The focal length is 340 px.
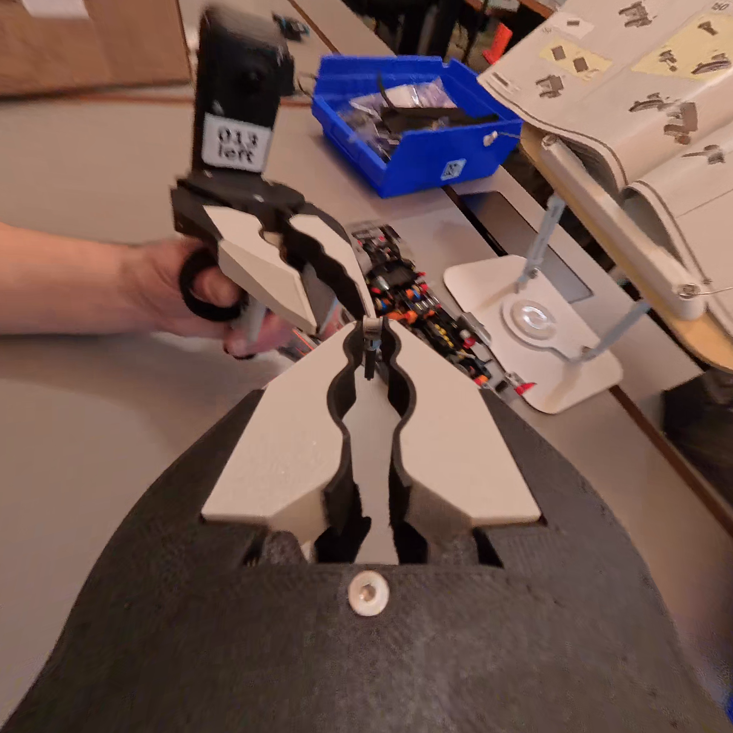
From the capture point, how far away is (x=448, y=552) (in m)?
0.058

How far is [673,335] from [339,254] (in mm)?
737

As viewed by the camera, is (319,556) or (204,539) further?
(319,556)

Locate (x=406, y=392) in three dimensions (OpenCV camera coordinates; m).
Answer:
(0.012, 0.007, 0.099)

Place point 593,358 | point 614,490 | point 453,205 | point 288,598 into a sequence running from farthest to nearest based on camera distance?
point 453,205, point 593,358, point 614,490, point 288,598

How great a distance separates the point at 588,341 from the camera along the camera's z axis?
44.7cm

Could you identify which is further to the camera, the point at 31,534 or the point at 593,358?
the point at 593,358

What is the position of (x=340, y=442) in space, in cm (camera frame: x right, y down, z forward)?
(-0.6, 1.7, 7.9)

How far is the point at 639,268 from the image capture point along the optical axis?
26.8 cm

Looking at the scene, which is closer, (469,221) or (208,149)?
(208,149)

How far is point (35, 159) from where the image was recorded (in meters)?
0.409

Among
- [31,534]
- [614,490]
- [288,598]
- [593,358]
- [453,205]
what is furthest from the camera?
[453,205]

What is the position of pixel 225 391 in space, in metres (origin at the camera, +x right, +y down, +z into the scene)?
(-0.128, 0.022, 0.316)

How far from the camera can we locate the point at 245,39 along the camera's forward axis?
17.2cm

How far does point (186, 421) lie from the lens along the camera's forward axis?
296mm

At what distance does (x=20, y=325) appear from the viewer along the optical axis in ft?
0.914

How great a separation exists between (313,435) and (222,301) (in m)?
0.131

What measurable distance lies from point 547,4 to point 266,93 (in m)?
2.099

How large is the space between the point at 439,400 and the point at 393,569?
1.82 inches

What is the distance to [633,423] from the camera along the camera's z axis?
40.0 cm

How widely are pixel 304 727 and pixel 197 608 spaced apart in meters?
0.020

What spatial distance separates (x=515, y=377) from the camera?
0.352m

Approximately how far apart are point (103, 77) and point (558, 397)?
0.746 meters
